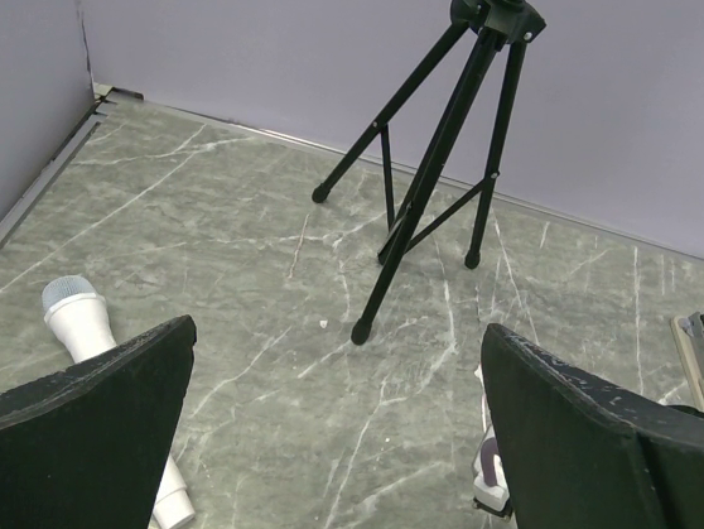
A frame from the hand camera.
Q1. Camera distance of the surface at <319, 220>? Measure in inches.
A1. Roughly 24.2 inches.

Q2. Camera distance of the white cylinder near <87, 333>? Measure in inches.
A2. Roughly 16.1 inches.

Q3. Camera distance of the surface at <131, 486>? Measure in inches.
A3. Roughly 4.3 inches.

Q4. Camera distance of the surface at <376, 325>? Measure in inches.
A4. Roughly 21.1 inches.

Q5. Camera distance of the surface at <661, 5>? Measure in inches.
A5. Roughly 21.2 inches.

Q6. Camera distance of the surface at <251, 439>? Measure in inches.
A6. Roughly 16.8 inches.

